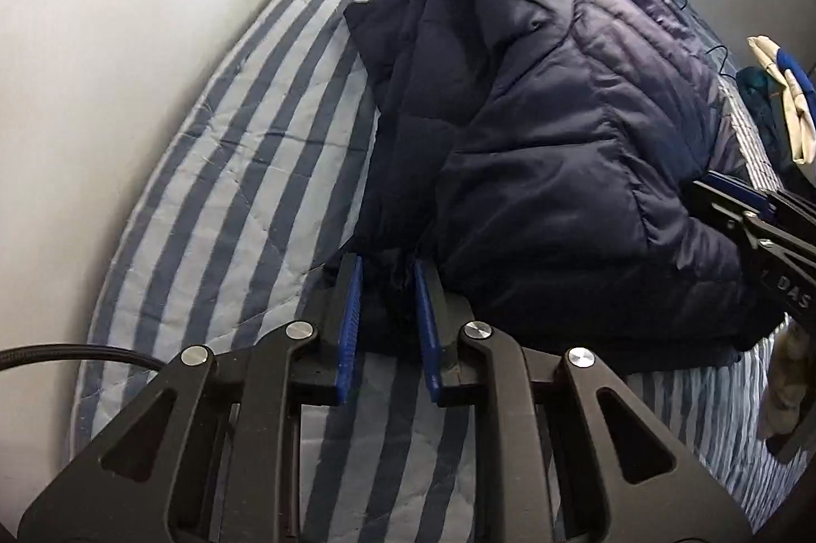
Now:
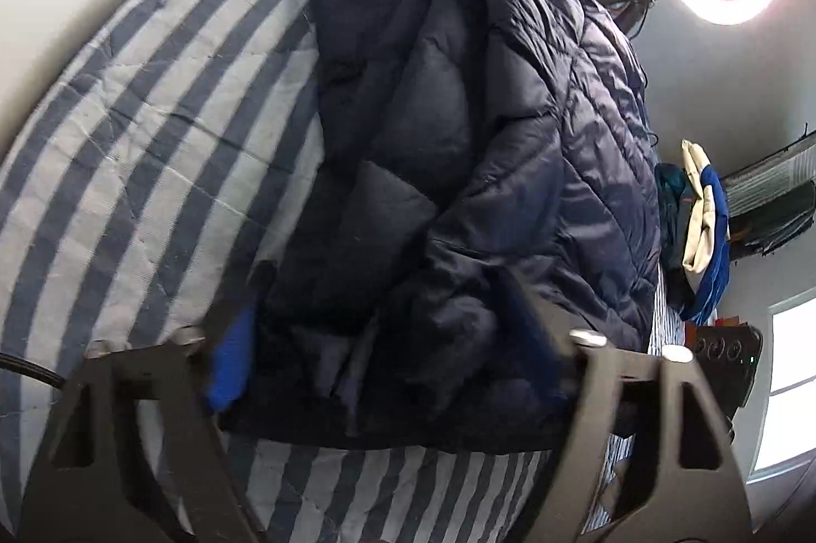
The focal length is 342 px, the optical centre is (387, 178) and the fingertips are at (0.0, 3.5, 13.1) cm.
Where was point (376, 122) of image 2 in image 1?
[403, 89]
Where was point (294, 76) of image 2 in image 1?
[353, 89]
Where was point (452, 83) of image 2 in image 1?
[453, 40]
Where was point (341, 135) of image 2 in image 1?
[385, 108]
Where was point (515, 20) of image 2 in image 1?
out of view
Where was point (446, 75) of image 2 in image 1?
[447, 37]
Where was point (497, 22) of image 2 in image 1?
out of view
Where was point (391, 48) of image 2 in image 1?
[405, 38]
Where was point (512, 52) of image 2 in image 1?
out of view
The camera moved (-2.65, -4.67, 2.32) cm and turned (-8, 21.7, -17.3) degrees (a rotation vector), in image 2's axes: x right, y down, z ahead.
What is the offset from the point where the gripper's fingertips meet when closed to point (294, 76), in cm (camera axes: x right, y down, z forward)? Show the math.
Same point in image 1: (353, 89)
Lens distortion: small
Without the rotation = (353, 89) rotated by (8, -21.7, 17.3) degrees = (249, -5)
Shift in y = -5 − 76 = -81 px
Pixels from centre = -5 − 178 = -183 px
Depth = (focal length × move down − pixels from centre × move ahead) / shift = (342 × (-4.67) − (-183) × 2.32) / (-81) = (-1597.14 − (-424.56)) / (-81) = -1172.58 / (-81) = 14.5 cm
Right of the camera ≈ -4.2 cm
Down from the camera ≈ -4.6 cm
From the fingertips = (right, down, depth) − fingertips = (-4.2, -4.6, 14.5) − (0.0, 3.5, 13.1) = (-4.2, -8.1, 1.4) cm
Would the fingertips close on that exact spot? no
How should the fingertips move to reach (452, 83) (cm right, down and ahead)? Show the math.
Same point in image 1: (453, 40)
Lens distortion: small
Without the rotation = (453, 40) rotated by (8, -21.7, 17.3) degrees = (371, -7)
Shift in y = -7 − 83 = -90 px
Pixels from centre = -7 − 178 = -185 px
Depth = (focal length × move down − pixels from centre × move ahead) / shift = (342 × (-4.67) − (-185) × 2.32) / (-90) = (-1597.14 − (-429.2)) / (-90) = -1167.94 / (-90) = 13.0 cm
Right of the camera ≈ 2.6 cm
Down from the camera ≈ -3.8 cm
From the fingertips = (right, down, depth) − fingertips = (2.6, -3.8, 13.0) − (0.0, 3.5, 13.1) = (2.6, -7.3, -0.1) cm
Would the fingertips close on that exact spot? no
